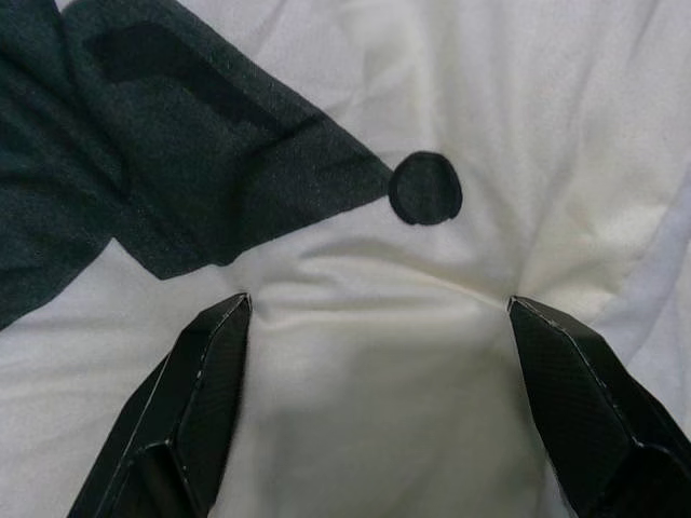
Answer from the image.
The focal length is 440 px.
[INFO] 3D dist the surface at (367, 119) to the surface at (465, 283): 1.8 in
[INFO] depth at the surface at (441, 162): 3.8 in
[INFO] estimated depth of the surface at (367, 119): 4.1 in
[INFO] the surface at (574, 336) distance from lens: 3.2 in
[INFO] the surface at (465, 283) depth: 4.1 in
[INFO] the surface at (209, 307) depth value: 3.5 in
